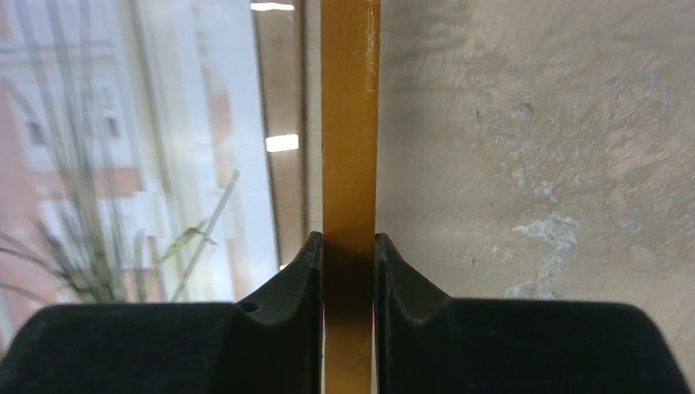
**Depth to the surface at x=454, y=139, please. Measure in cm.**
17.4

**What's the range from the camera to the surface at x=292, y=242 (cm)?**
18.9

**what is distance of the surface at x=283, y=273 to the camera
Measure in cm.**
9.8

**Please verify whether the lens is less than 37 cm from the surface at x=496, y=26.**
Yes.

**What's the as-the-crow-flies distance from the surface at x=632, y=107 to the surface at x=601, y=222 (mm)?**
57

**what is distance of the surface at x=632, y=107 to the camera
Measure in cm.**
16.5

